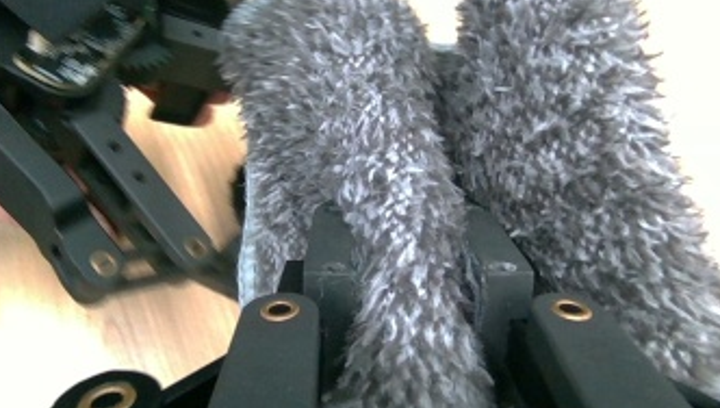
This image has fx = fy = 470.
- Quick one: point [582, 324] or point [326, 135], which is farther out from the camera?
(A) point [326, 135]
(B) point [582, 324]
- (A)
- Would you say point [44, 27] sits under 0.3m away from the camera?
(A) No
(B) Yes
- (B)
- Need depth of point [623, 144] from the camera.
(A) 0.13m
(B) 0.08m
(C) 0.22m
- (B)
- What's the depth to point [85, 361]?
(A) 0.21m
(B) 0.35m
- (A)
